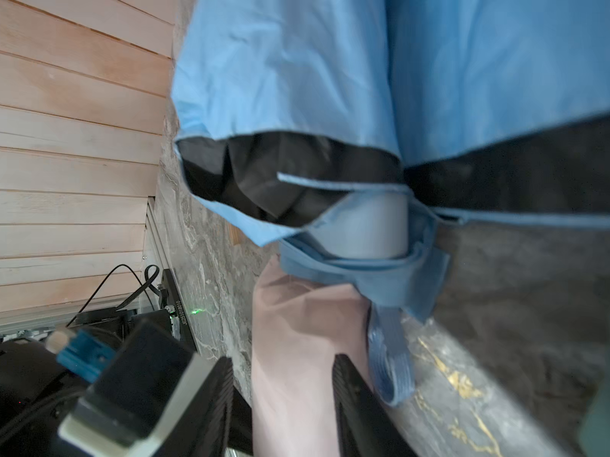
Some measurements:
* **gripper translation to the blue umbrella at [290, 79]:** right: 0.1 cm, up: 9.0 cm and forward: 1.3 cm
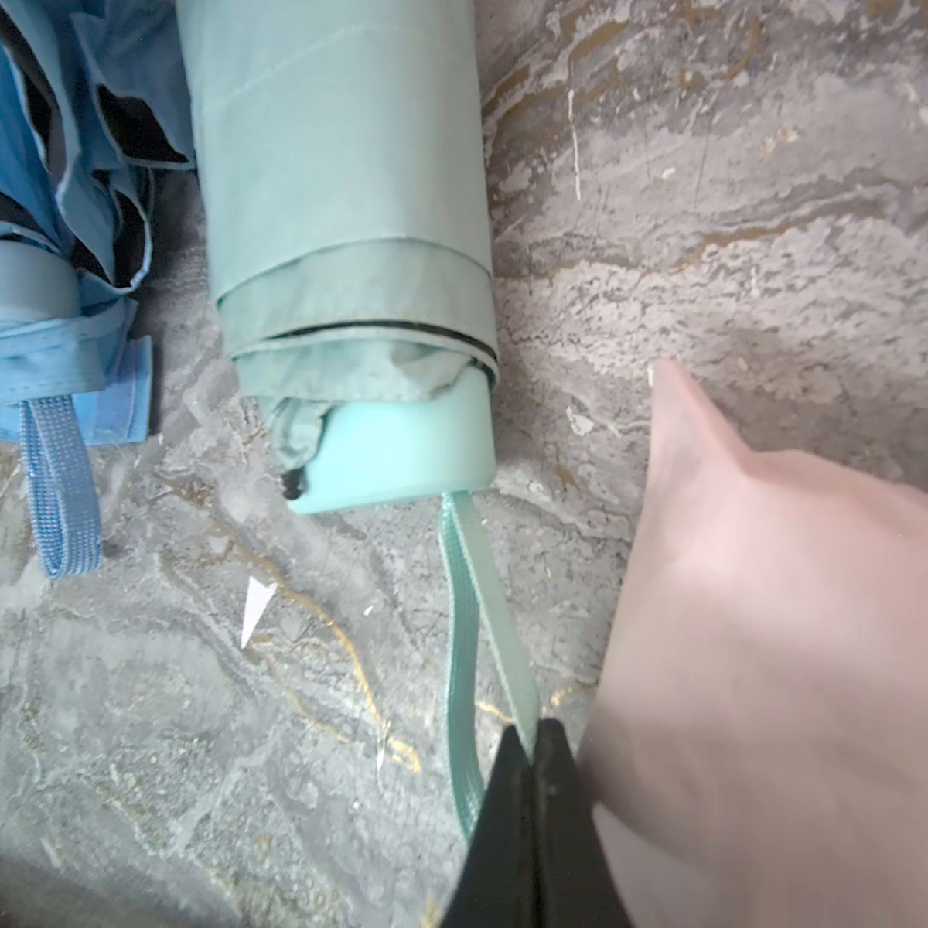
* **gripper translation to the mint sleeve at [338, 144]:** left: 4.0 cm, up: 9.4 cm and forward: 5.2 cm
